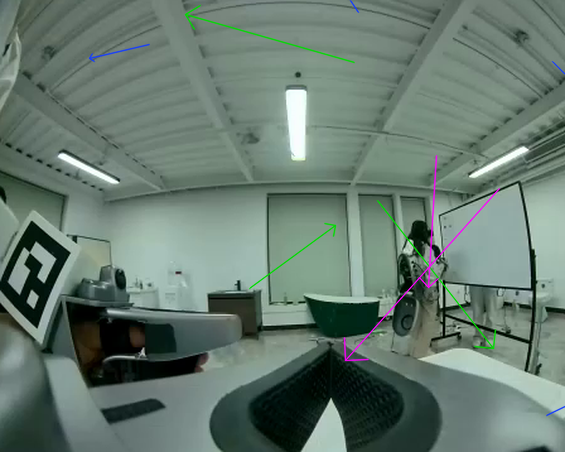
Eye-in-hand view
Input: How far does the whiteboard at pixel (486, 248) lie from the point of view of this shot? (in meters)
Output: 1.48
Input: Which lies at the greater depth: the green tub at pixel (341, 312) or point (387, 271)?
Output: point (387, 271)
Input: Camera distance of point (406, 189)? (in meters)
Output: 4.25
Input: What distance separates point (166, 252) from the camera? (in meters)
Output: 4.69
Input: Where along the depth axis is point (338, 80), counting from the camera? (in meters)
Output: 2.14
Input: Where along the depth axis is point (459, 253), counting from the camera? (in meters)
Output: 1.92
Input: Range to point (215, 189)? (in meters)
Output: 4.83
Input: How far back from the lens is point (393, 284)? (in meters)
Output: 4.00
